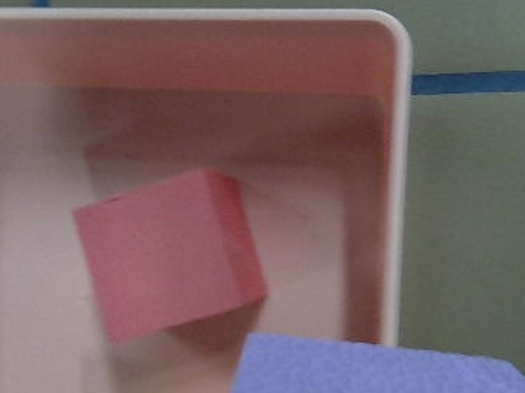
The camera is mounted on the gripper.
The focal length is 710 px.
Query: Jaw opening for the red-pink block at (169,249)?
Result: Probably around 78 millimetres.
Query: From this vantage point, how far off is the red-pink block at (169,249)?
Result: Somewhere near 304 millimetres.
